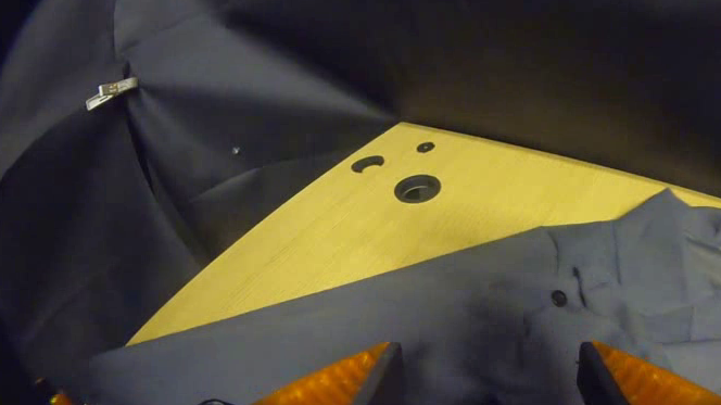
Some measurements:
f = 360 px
the spot at (356, 338) depth (from camera) ... 257 mm
the spot at (343, 171) depth value ... 472 mm
camera-to-spot at (669, 283) distance ... 183 mm
the spot at (571, 194) z-depth ... 306 mm
lens-to-spot at (403, 188) distance ... 400 mm
distance from camera to the spot at (262, 359) ... 272 mm
